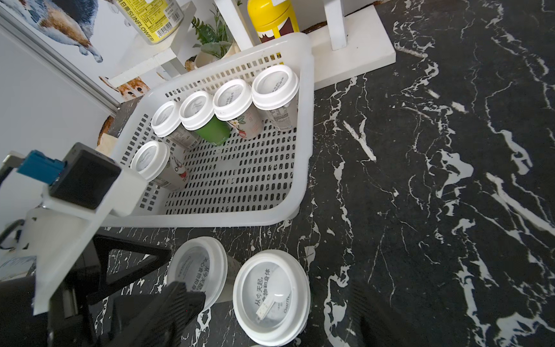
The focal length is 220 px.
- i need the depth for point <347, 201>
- 11.0 inches.
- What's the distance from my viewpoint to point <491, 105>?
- 10.5 inches.
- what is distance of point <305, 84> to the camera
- 9.9 inches.
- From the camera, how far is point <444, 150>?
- 10.4 inches.
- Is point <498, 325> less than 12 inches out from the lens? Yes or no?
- Yes.
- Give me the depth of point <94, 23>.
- 21.5 inches.
